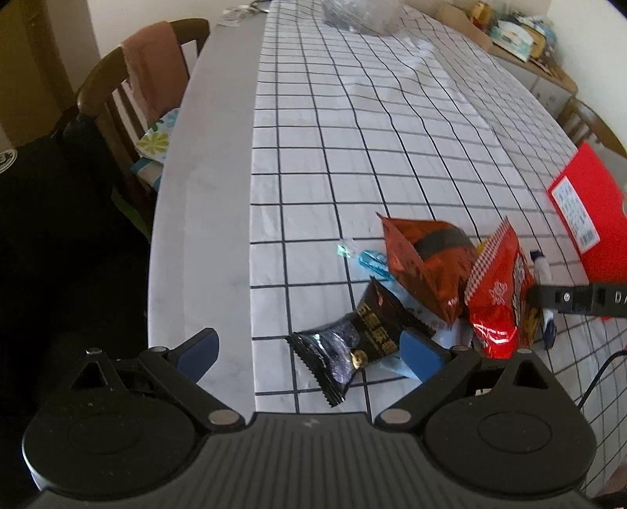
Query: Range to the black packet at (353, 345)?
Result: 0.175 m.
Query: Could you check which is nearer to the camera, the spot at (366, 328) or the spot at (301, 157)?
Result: The spot at (366, 328).
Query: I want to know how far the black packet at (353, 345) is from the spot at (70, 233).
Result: 0.485 m.
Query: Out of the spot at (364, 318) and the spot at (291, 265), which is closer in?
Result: The spot at (364, 318).
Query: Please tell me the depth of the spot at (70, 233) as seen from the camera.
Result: 0.371 m.
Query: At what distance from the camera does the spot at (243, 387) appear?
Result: 0.178 m.
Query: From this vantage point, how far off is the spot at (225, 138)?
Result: 0.290 m.
